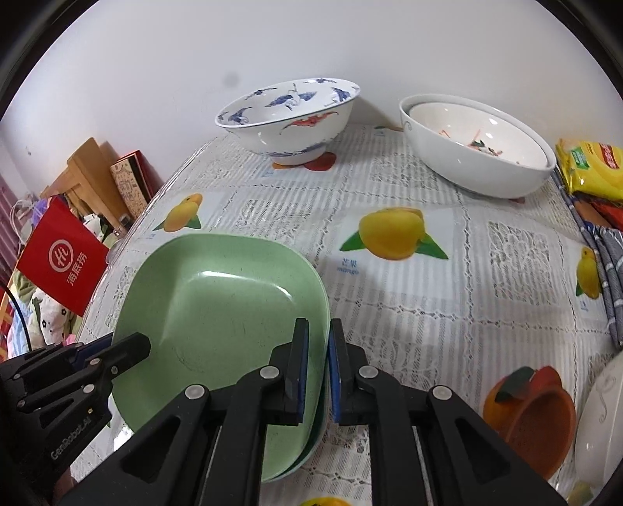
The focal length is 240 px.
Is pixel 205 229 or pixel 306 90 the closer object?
pixel 205 229

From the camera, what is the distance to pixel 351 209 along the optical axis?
214 mm

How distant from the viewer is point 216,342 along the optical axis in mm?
144

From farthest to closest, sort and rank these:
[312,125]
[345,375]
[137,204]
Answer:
[137,204], [312,125], [345,375]

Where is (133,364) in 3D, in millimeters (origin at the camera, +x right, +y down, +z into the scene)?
(-113, 61, 107)

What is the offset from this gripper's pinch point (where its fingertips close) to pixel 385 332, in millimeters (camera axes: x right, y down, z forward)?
(44, 8, 20)

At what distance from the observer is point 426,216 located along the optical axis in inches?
7.54

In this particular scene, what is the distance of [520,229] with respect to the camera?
166mm

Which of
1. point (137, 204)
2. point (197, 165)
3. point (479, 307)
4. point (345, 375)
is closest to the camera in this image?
point (345, 375)

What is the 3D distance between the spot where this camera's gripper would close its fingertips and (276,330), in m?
0.029

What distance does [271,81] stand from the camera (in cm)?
29.7

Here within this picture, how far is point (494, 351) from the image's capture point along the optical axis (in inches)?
4.89

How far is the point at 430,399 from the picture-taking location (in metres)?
0.061

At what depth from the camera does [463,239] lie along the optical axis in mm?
175

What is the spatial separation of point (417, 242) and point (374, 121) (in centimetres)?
24.4

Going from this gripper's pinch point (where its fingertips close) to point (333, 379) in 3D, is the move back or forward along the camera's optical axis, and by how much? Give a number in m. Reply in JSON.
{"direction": "back", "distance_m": 0.050}

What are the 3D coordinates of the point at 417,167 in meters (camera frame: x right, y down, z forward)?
(0.117, -0.113, 0.244)

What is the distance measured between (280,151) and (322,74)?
0.175 meters

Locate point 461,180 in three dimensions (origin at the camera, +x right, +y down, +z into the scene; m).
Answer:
(0.137, -0.080, 0.186)

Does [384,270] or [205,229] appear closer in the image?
[384,270]

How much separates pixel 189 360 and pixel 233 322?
4.4cm

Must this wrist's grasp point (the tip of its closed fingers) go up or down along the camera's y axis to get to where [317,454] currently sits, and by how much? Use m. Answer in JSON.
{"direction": "down", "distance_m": 0.077}

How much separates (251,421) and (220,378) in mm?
94

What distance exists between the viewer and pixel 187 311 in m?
0.155

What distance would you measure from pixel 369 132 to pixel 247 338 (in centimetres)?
31.1

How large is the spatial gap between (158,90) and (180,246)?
0.455 metres
